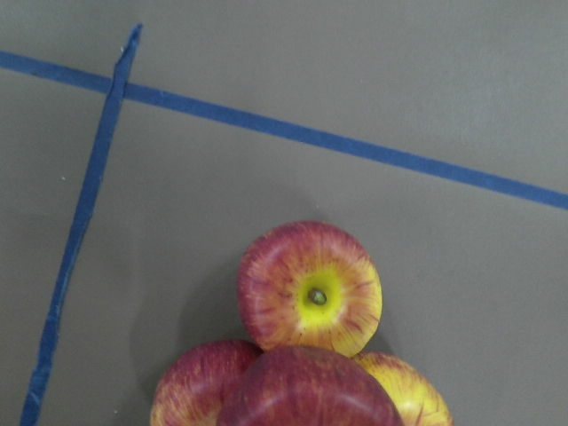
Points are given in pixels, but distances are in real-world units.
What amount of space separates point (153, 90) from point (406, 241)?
0.17 m

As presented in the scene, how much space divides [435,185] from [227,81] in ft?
0.46

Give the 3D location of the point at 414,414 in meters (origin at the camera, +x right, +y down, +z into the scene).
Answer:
(0.059, 0.089, 0.184)

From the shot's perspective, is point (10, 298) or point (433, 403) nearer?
point (433, 403)

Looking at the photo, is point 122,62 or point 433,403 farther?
point 122,62

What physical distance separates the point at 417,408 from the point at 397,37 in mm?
208

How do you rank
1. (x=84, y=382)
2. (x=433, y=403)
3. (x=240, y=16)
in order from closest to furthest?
(x=433, y=403), (x=84, y=382), (x=240, y=16)

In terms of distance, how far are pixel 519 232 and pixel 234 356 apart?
184 millimetres

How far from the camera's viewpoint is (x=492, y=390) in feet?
0.79

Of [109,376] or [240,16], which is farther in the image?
[240,16]

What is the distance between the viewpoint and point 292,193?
0.24 m

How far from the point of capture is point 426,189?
0.25 meters

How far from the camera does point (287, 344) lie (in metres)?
0.18

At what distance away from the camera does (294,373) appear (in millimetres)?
146

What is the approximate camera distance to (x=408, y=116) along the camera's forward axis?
250 millimetres

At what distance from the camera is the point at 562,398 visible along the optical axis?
9.58 inches

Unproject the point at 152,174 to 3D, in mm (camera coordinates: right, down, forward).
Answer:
(-76, -23, 238)

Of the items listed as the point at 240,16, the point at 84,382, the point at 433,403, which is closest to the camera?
the point at 433,403

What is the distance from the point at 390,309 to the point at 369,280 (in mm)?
68

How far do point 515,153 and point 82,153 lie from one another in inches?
10.16

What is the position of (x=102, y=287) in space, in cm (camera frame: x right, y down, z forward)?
(-10.2, 4.1, 23.2)

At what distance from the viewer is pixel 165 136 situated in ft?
0.79

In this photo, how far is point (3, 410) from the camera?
22.3 cm
